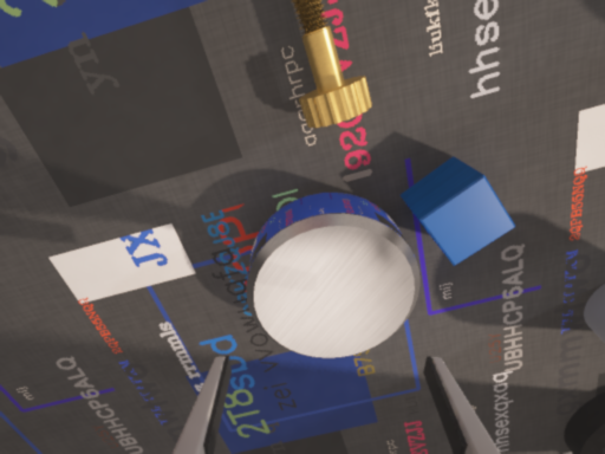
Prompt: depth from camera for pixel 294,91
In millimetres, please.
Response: 162 mm

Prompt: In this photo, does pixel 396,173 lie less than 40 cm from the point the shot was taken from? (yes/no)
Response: Yes

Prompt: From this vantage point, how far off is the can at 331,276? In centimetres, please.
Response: 16.5 cm

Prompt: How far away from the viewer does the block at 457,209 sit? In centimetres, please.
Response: 15.6 cm

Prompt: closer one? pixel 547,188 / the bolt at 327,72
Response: The bolt at 327,72

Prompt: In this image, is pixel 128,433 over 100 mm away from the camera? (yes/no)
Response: Yes

